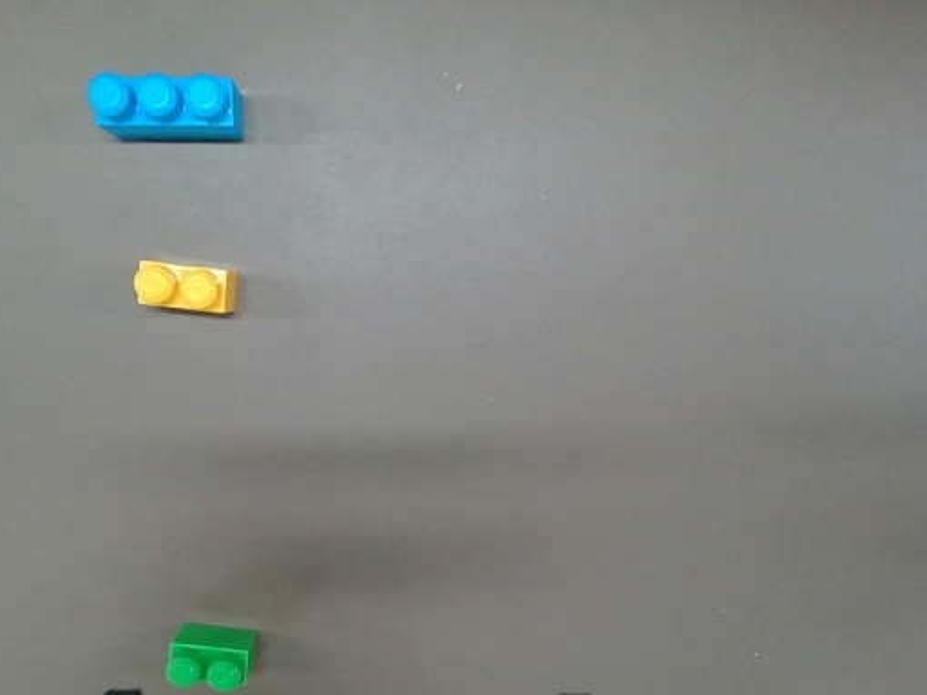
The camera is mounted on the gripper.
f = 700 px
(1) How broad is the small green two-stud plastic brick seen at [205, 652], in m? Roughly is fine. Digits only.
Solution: 0.06
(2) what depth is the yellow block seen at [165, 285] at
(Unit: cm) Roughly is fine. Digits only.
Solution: 49
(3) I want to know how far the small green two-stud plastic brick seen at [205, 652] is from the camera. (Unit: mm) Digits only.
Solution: 556
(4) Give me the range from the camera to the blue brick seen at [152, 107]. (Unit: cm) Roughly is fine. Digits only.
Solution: 46
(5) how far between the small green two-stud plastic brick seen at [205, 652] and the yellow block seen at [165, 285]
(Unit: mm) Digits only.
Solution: 285
